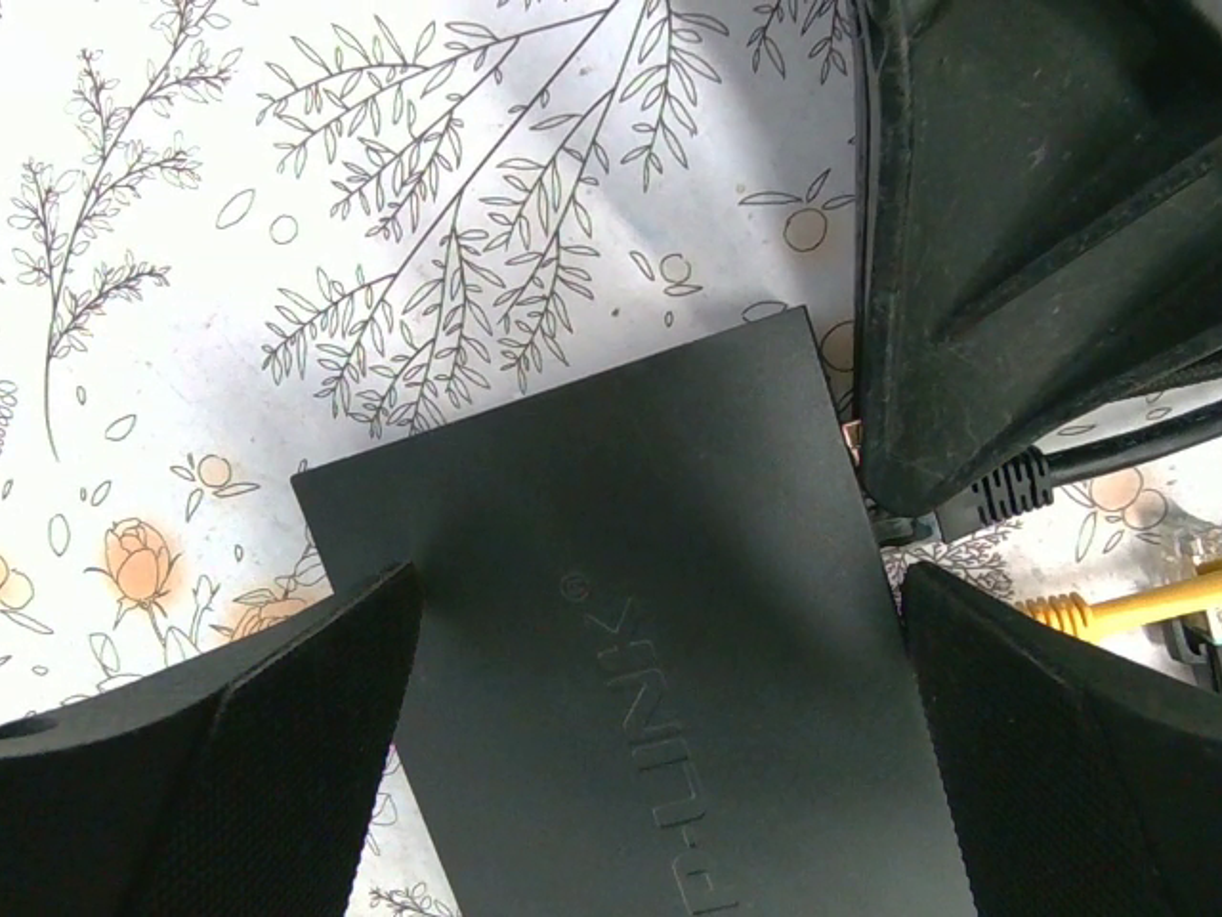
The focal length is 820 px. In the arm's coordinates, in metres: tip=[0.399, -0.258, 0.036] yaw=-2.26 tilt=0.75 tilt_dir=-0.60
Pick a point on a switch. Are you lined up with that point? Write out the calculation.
Switch: pixel (665, 650)
Spot straight below the gripper: (664, 570)
Error right in the image ≈ 0.000 m
Error up in the image ≈ -0.014 m
Image right, in the arm's axes = (cos(yaw), sin(yaw)) = (cos(-2.26), sin(-2.26)) = (-0.636, -0.772)
Image up, in the arm's axes = (-sin(yaw), cos(yaw)) = (0.772, -0.636)
Move = error right × image right + error up × image up = 0.000 × (-0.636, -0.772) + (-0.014) × (0.772, -0.636) = (-0.011, 0.009) m
Target = tip + move = (0.399, -0.258) + (-0.011, 0.009) = (0.388, -0.249) m
Distance to move = √((-0.011)² + 0.009²) = 0.014 m
Lined up (within 0.02 m)? 0.014 < 0.02, so yes
